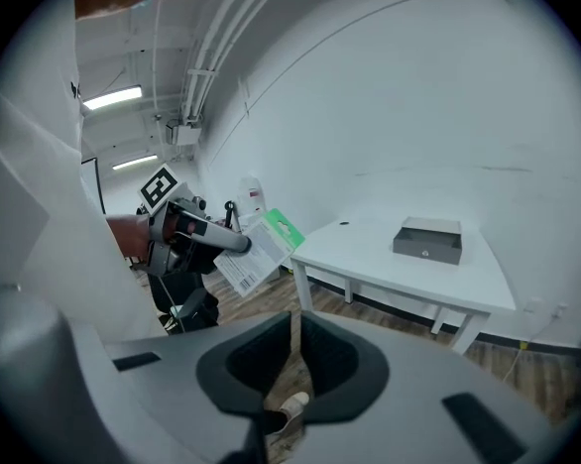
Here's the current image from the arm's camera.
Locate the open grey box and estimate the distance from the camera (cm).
(427, 241), 38 cm
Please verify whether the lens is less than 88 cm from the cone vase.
not in frame
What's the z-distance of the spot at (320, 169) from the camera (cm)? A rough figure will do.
105 cm
